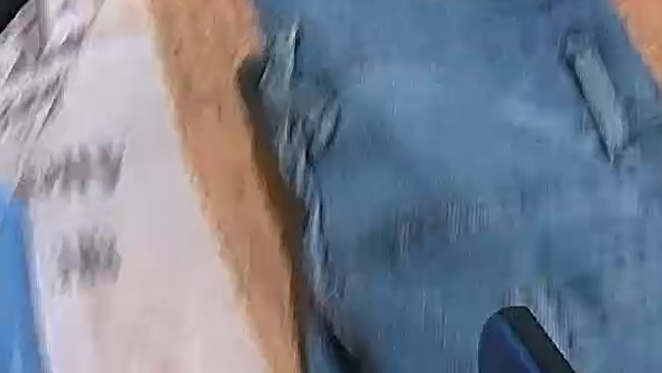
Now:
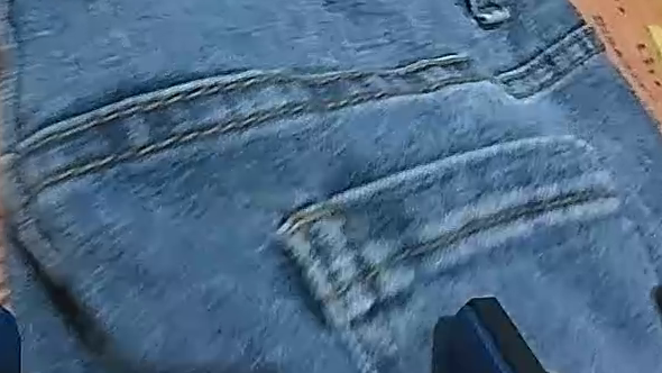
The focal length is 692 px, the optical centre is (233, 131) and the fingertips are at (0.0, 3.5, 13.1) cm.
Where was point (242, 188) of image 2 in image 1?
[475, 281]
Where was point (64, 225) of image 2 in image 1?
[360, 309]
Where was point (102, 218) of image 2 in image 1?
[384, 304]
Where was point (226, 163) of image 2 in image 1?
[462, 263]
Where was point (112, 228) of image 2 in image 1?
[391, 311]
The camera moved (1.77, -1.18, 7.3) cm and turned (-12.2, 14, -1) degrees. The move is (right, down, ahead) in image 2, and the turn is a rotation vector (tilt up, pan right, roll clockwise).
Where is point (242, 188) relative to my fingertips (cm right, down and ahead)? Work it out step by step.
Same point in image 1: (475, 281)
Lens distortion: too large to triangulate
Depth: about 11.4 cm
Right of the camera = (x - centre x) * depth / focal length = (242 - 233) * 11.4 / 692 = 0.1 cm
Down from the camera = (y - centre y) * depth / focal length = (188 - 131) * 11.4 / 692 = 0.9 cm
Offset = (right, down, depth) - fingertips = (0.1, 0.9, 11.4) - (0.0, 3.5, 13.1) = (0.1, -2.6, -1.7) cm
Is that point where the fingertips would close? no
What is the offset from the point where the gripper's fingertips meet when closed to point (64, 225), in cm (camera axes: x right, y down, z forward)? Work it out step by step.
Same point in image 1: (360, 309)
Lens distortion: too large to triangulate
Depth: about 11.2 cm
Right of the camera = (x - centre x) * depth / focal length = (64 - 233) * 11.2 / 692 = -2.7 cm
Down from the camera = (y - centre y) * depth / focal length = (225 - 131) * 11.2 / 692 = 1.5 cm
Offset = (right, down, depth) - fingertips = (-2.7, 1.5, 11.2) - (0.0, 3.5, 13.1) = (-2.7, -2.0, -1.9) cm
Is that point where the fingertips would close? no
